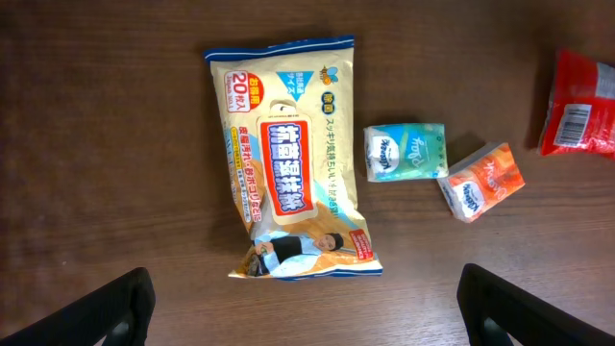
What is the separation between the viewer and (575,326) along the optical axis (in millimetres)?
63

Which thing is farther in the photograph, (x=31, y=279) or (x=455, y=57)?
(x=455, y=57)

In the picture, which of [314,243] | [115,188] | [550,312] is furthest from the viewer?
[115,188]

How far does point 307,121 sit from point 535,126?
26.2 cm

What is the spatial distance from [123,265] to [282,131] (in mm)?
193

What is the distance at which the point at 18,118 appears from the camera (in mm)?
276

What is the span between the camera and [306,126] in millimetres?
279

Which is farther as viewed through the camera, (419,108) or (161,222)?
(419,108)

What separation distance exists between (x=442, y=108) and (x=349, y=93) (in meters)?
0.113

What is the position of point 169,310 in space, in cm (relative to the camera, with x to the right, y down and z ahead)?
(-13.0, 12.9, 29.1)

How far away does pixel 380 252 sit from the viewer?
31.9 centimetres

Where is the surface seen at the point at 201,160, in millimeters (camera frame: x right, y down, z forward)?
(-101, -12, 296)

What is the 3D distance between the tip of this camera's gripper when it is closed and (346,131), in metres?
0.206

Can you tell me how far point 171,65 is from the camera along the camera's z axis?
0.293 metres

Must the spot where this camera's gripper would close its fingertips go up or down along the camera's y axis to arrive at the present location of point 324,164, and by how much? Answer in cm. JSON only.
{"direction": "up", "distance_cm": 4.2}

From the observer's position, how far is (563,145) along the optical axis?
0.320 meters

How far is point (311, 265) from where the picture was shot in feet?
0.864

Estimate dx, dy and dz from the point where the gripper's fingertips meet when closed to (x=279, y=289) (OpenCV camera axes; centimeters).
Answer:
(-2.7, 8.0, 21.0)

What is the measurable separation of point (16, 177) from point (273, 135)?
0.232 metres

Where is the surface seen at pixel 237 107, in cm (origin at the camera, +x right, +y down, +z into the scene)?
(-6.0, -5.7, 26.7)

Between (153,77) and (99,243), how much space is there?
162mm

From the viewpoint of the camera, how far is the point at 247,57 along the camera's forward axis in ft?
0.932

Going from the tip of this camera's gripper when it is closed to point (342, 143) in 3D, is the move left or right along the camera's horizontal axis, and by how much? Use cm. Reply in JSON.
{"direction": "right", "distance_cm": 3.3}

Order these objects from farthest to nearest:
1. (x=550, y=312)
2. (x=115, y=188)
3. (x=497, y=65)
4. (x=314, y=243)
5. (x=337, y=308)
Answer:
(x=497, y=65), (x=337, y=308), (x=115, y=188), (x=314, y=243), (x=550, y=312)

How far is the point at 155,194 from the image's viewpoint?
290 millimetres

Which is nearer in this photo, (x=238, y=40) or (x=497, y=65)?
(x=238, y=40)

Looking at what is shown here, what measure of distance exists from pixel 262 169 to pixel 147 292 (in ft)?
0.595
